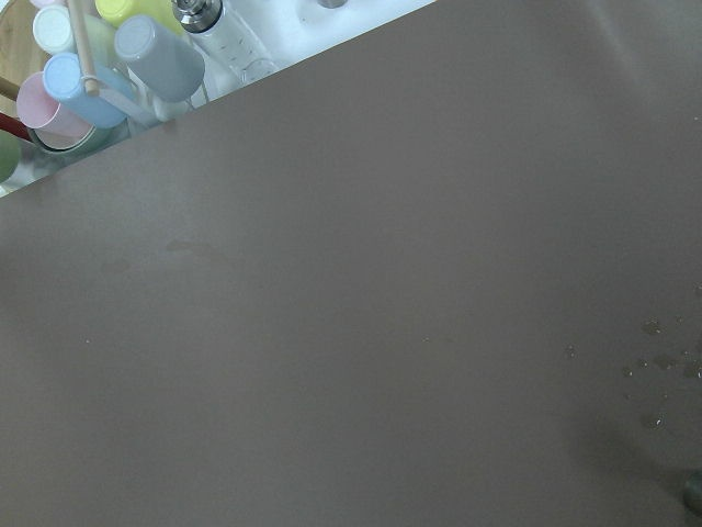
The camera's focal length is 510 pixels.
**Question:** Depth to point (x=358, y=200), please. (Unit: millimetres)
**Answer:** 529 mm

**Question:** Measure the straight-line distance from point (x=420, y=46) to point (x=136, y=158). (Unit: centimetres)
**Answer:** 34.9 cm

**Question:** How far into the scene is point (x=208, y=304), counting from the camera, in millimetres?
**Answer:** 559 mm

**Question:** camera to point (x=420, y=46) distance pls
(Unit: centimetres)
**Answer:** 53.0 cm

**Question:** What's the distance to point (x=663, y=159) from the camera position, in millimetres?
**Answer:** 459 mm

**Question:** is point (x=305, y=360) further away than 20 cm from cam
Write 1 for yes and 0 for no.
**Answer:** 1

